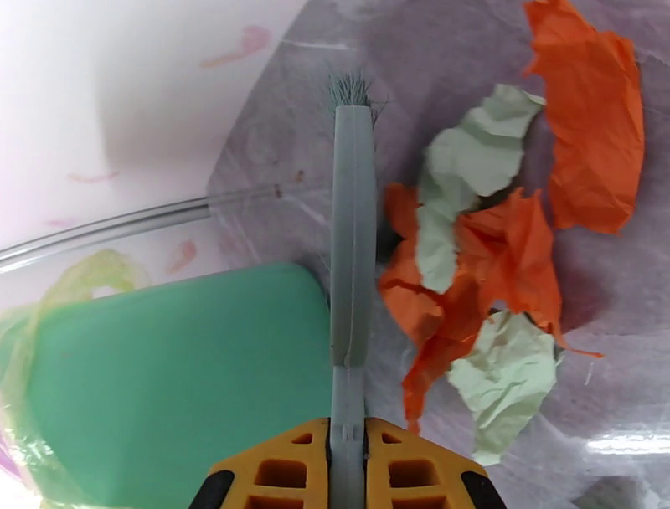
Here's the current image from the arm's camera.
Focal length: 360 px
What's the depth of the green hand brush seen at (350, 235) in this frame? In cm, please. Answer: 7.5 centimetres
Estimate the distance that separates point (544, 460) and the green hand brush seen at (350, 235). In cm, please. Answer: 14.9 centimetres
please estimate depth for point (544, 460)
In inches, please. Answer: 4.9 inches
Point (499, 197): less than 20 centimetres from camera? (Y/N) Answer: Y
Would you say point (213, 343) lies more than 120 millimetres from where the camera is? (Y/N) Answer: Y
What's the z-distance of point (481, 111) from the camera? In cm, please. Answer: 12.3 centimetres
